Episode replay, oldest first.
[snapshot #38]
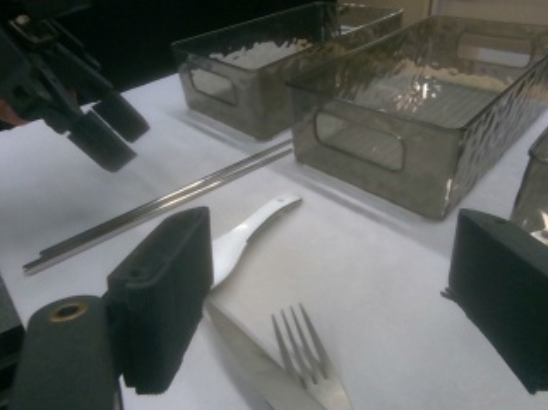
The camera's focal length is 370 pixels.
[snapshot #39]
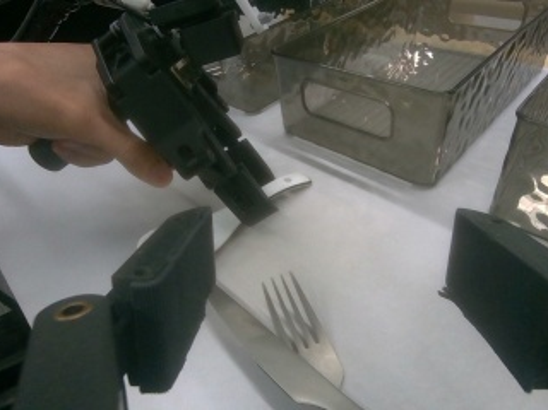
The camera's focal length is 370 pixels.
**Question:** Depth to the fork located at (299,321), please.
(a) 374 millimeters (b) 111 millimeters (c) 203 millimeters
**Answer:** c

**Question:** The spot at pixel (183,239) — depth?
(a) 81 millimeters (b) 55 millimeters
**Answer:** a

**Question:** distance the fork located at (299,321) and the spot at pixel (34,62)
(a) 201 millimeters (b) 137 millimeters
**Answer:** a

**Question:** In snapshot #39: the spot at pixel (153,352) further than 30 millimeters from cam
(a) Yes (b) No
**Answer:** a

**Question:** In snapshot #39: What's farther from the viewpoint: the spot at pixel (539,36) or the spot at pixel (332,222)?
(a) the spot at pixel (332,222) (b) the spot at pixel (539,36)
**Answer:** b

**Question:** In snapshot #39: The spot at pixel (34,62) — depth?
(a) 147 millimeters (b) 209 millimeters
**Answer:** b

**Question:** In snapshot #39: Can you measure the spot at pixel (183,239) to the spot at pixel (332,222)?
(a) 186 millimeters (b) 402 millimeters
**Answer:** a

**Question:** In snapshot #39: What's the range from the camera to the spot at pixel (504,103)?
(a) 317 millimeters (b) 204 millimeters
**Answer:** a

